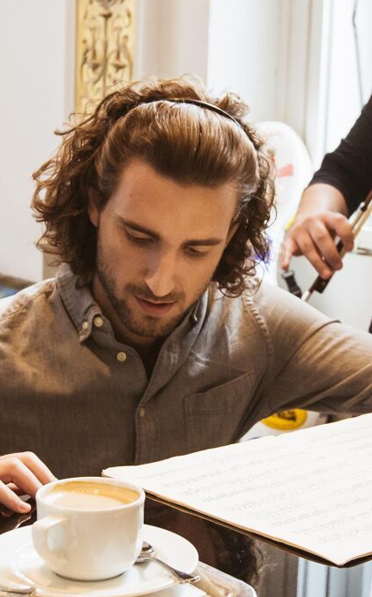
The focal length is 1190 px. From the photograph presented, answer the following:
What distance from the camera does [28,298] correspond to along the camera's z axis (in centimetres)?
167

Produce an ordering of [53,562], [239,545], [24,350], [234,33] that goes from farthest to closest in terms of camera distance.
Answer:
[234,33] → [24,350] → [239,545] → [53,562]

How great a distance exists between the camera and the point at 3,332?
1.61 m

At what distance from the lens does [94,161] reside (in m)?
1.73

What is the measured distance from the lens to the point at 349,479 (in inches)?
48.9

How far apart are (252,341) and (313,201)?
716 mm

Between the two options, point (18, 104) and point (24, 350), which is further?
point (18, 104)

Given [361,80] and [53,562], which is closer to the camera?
[53,562]

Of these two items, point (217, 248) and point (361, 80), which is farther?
point (361, 80)

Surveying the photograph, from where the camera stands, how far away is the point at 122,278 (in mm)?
1601

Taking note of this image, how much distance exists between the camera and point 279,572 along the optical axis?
998 mm

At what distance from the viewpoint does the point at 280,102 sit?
3708 millimetres

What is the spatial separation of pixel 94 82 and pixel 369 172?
145 centimetres

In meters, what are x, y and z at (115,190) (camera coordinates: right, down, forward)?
(-0.10, -0.15, 1.67)

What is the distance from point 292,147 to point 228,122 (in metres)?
1.80

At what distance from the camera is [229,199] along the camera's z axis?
1663mm

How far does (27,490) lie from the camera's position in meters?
1.15

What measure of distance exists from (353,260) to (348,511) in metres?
2.34

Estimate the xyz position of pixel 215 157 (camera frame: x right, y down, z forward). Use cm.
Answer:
(4, -19, 163)

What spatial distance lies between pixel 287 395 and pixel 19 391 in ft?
1.39

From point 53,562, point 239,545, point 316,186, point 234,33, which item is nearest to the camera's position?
point 53,562

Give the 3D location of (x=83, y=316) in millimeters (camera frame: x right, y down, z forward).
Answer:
(-138, 24, 1612)

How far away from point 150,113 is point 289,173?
1.82 metres
